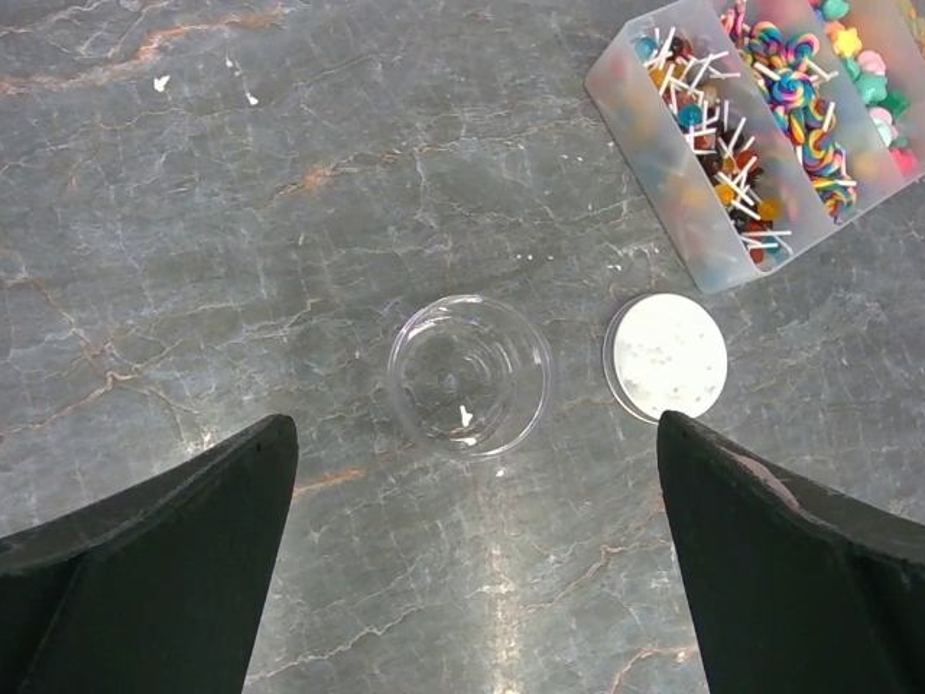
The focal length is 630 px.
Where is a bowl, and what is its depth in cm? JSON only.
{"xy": [470, 362], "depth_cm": 36.8}
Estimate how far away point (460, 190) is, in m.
0.381
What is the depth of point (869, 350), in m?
0.452
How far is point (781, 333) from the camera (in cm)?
43.2
